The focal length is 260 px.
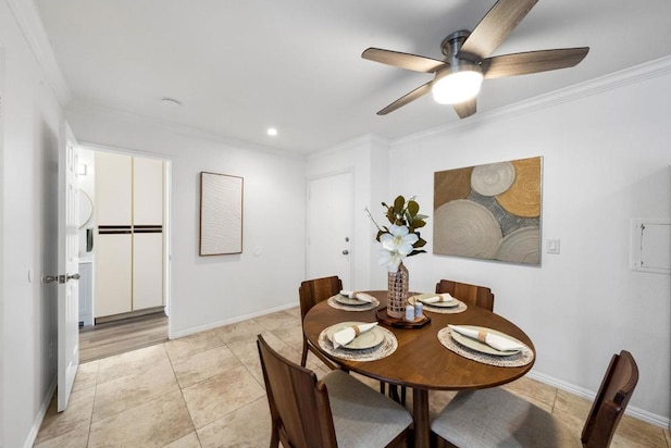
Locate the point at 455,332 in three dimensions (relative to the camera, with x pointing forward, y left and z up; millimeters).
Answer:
(1276, -582, -527)

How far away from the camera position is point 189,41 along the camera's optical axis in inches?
61.0

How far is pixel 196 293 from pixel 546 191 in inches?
143

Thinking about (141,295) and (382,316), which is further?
(141,295)

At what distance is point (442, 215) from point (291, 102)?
1870 mm

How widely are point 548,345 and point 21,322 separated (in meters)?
3.52

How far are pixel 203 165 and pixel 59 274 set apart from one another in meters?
1.73

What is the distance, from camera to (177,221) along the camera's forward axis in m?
2.93

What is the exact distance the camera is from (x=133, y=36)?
1.52 meters

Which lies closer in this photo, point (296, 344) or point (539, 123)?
point (539, 123)

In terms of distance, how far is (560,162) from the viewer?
6.85 ft

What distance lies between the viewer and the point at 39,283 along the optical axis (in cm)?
169

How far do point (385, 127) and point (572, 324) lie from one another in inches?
95.1

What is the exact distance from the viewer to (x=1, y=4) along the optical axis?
117 centimetres

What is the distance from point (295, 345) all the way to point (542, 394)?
7.03ft

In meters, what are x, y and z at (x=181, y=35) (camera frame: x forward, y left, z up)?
(1.50, 0.88, 1.08)

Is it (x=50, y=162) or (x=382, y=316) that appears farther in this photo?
(x=50, y=162)

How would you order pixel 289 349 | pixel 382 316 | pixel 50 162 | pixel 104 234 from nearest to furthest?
pixel 382 316
pixel 50 162
pixel 289 349
pixel 104 234

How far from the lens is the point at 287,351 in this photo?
2608 mm

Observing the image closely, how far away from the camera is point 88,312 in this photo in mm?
3213

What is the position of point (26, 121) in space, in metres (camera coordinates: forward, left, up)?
(1.47, 1.73, 0.58)

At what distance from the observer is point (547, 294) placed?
7.05 ft

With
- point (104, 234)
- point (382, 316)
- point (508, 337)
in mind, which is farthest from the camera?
point (104, 234)
